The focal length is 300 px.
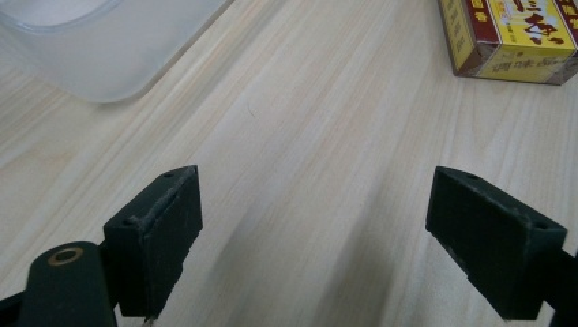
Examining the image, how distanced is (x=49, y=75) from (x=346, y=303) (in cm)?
15.9

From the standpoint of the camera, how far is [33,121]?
14.4 cm

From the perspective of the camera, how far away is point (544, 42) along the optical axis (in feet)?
0.465

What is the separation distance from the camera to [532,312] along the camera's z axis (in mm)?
66

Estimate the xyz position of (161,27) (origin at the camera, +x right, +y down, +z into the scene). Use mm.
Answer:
(-58, -62, 135)

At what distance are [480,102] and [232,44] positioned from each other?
13.9cm

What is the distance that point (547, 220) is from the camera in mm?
64

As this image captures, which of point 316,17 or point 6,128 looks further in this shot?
point 316,17

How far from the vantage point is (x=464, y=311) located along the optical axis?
109 mm

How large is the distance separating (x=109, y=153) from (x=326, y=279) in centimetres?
11.2

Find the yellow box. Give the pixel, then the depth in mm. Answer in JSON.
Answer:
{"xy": [514, 37], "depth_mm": 143}

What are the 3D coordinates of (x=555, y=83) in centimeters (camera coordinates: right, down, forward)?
(14.4, -4.3, 15.9)

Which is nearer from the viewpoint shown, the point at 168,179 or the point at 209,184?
the point at 168,179

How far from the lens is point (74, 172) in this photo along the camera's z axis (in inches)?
5.20

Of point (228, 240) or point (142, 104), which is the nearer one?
point (228, 240)

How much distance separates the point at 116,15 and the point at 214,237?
9.1 centimetres

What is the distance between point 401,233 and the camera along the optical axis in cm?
12.2

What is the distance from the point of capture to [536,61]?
148 mm
